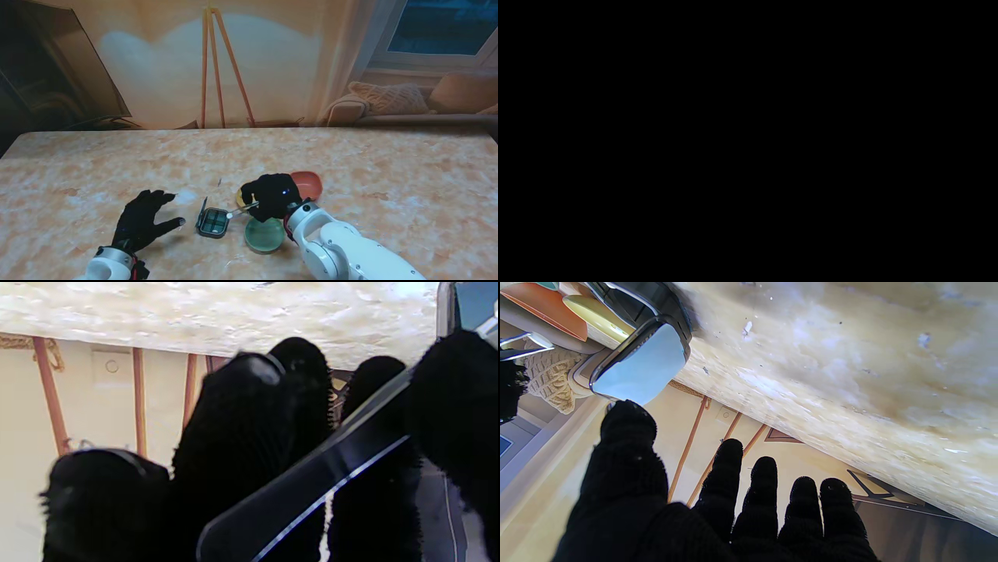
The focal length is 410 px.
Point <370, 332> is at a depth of 17.5 inches.
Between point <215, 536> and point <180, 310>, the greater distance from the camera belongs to point <180, 310>.
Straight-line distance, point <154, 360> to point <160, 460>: 4.7 inches.
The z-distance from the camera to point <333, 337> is 18.4 inches.
